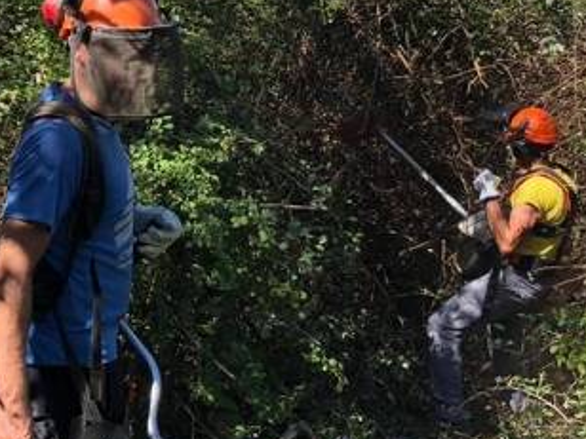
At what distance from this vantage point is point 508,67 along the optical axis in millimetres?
7167

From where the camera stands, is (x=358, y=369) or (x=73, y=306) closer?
(x=73, y=306)

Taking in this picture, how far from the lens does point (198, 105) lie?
18.1ft

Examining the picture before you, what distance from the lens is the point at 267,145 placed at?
18.7ft

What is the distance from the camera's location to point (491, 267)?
6.05 m

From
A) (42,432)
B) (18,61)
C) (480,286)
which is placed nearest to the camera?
(42,432)

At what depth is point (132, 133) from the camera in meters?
5.08

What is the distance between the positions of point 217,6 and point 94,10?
10.0ft

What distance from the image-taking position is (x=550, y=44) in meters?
7.27

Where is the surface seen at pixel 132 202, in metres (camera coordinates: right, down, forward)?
(-0.41, -0.04, 2.97)

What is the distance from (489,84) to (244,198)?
2.55 m

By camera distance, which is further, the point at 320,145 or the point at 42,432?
the point at 320,145

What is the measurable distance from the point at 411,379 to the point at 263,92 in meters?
1.72

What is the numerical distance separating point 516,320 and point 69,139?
4.18 meters

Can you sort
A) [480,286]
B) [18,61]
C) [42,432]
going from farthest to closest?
[480,286]
[18,61]
[42,432]

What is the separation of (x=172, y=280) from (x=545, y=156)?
2047 millimetres

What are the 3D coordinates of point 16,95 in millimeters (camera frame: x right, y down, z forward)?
(-1185, -530, 4929)

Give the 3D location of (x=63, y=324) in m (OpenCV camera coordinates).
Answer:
(-0.57, 0.26, 2.86)

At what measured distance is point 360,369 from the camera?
6040mm

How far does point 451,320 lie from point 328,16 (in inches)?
69.1

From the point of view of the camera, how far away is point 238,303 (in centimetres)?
510

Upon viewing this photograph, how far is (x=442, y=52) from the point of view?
7.05 meters

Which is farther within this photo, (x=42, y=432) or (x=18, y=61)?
(x=18, y=61)
